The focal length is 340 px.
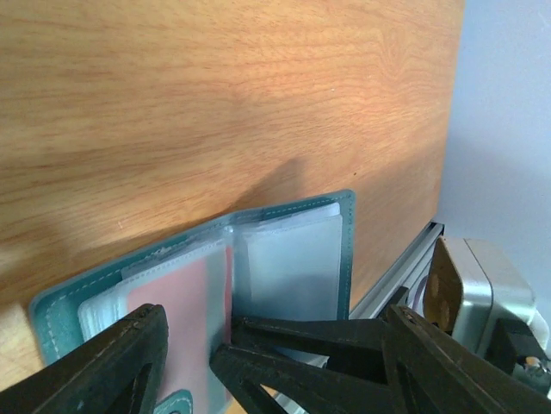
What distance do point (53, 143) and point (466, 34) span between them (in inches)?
21.87

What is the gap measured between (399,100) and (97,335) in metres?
0.314

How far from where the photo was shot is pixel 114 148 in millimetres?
111

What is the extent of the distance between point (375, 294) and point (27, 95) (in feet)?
1.162

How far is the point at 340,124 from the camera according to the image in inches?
9.09

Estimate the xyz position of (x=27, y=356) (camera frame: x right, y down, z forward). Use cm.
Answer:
(-7.5, 4.6, 10.1)

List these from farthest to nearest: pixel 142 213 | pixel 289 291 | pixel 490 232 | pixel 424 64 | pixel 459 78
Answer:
pixel 490 232 > pixel 459 78 > pixel 424 64 > pixel 289 291 > pixel 142 213

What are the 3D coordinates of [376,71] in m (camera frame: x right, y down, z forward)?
(0.081, -0.104, 0.262)

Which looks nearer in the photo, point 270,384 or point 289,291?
point 270,384

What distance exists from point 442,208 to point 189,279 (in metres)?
0.540

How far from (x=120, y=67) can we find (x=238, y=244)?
8.3 centimetres

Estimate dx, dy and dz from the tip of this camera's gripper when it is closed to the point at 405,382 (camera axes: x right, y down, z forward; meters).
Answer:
(0.032, 0.010, -0.013)

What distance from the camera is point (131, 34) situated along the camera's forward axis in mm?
109

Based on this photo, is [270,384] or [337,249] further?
[337,249]

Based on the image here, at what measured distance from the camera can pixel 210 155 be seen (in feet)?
0.474

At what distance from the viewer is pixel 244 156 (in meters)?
0.161

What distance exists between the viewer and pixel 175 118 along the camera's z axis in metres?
0.128

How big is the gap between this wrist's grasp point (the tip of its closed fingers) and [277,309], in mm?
77

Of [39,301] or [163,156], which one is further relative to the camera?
[163,156]

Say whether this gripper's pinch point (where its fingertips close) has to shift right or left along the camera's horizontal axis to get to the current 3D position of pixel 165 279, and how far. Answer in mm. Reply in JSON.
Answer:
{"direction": "left", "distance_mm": 39}

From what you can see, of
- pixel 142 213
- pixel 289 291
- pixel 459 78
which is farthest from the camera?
pixel 459 78

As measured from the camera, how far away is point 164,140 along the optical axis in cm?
12.5

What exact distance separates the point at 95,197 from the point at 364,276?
0.880 feet

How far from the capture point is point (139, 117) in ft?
0.381

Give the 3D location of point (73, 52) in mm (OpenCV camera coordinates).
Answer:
(-58, -44, 97)

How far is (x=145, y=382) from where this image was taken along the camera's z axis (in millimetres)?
84

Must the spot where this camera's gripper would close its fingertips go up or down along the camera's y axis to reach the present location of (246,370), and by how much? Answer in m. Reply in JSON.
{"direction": "down", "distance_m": 0.037}
